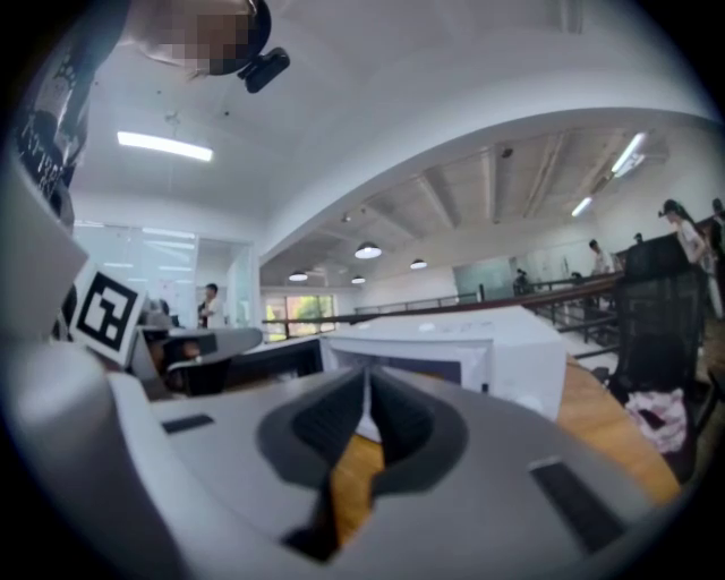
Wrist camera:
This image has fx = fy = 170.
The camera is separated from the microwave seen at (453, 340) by 21 cm.
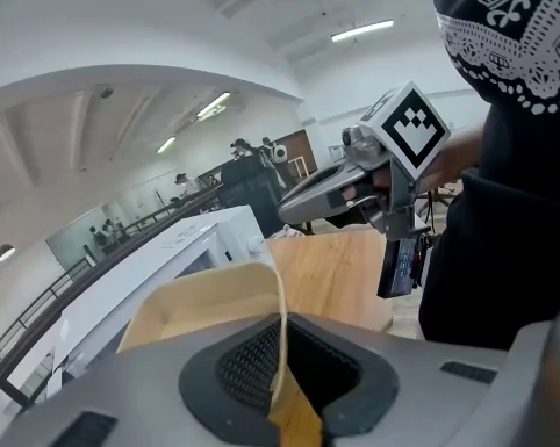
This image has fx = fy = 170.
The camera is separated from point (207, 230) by 31 cm.
